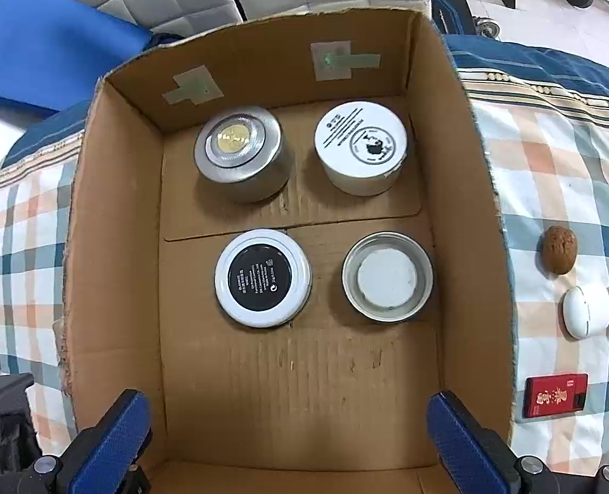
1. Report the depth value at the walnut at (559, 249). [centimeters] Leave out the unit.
21.4
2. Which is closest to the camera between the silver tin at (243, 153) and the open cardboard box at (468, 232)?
open cardboard box
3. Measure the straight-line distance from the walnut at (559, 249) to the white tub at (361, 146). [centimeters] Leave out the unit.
18.0
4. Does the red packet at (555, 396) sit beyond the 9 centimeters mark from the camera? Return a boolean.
True
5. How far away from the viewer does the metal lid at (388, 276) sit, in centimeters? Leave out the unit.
23.2
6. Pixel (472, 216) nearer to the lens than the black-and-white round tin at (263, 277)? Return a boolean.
True
